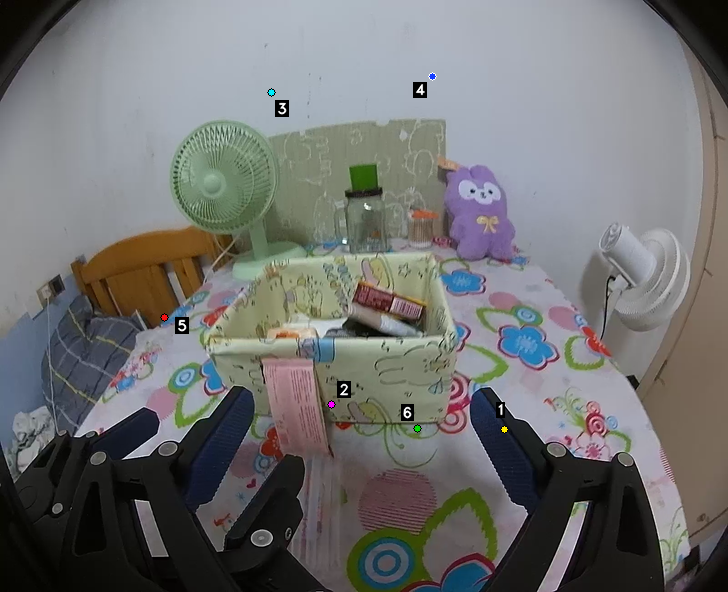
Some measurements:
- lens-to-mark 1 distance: 8 centimetres
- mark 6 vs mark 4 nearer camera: Mark 6
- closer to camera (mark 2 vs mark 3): Mark 2
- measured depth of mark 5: 84 centimetres
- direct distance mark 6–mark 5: 98 centimetres
